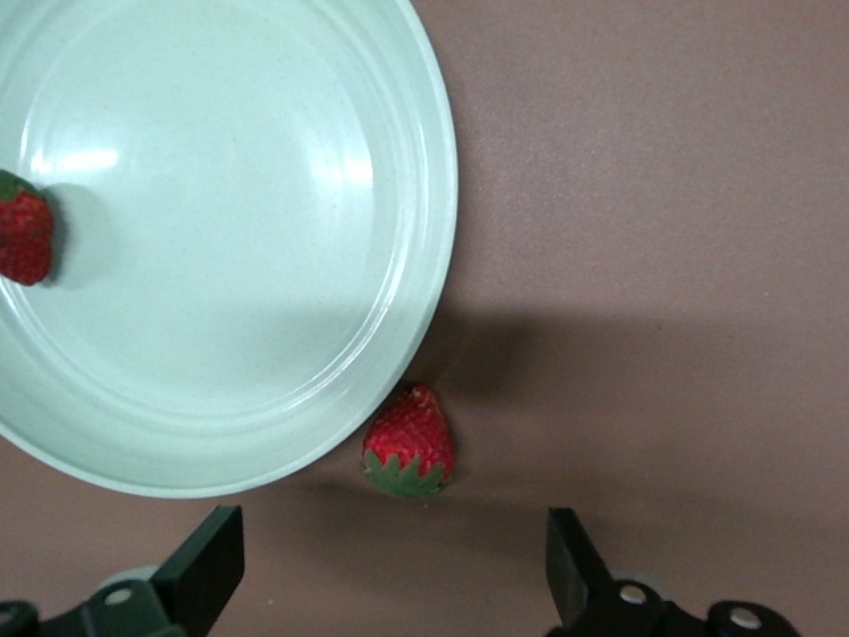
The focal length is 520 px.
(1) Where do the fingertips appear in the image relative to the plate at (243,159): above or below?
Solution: below
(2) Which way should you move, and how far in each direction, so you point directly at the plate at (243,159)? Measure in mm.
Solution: 52 mm to the left, 117 mm up
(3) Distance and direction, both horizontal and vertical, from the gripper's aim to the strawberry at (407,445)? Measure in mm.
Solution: 4 mm to the right, 24 mm up
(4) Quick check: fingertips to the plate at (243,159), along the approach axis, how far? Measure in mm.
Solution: about 19 mm
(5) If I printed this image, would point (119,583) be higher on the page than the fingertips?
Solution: no
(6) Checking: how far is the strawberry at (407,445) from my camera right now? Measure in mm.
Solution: about 164 mm
